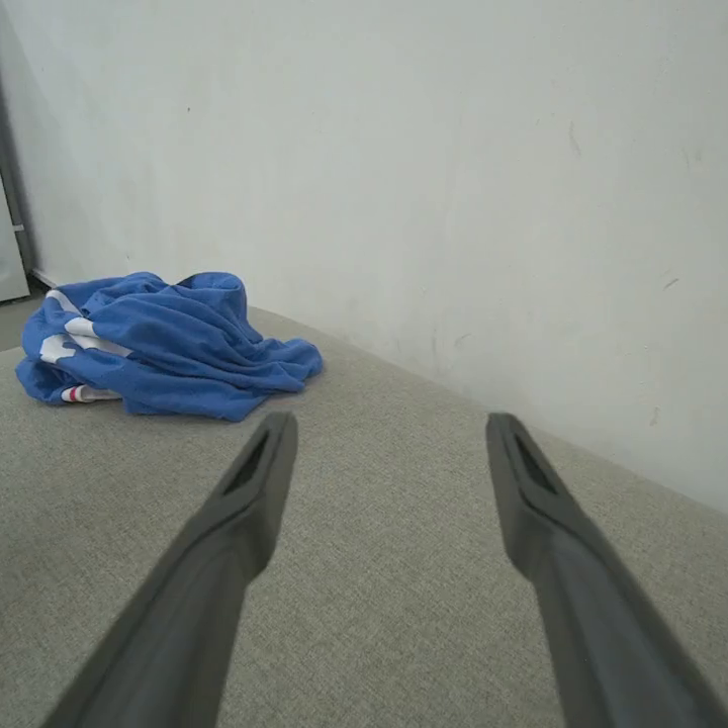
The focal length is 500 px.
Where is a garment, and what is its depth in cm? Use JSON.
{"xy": [138, 340], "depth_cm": 35.6}
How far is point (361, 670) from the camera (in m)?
0.213
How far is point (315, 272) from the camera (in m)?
0.732
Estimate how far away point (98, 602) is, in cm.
23.4
